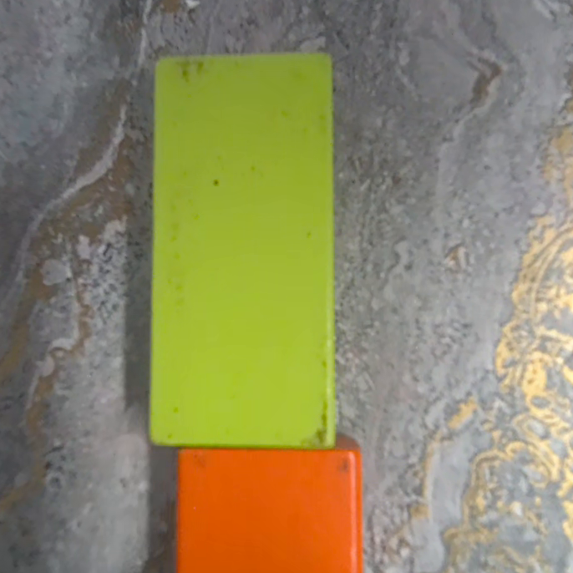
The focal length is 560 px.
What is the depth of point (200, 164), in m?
0.087
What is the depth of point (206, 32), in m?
0.102
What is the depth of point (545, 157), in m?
0.098
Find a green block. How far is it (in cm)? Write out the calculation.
Location: (245, 230)
Edge pixels: (153, 251), (332, 251)
Size in the image = 332 − 153 = 179 px
Actual size ≈ 2.7 cm
Depth = focal length × actual size / size in the image = 560 × 2.7 / 179 = 8.4 cm
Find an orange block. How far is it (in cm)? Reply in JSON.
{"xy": [266, 512], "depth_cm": 8.2}
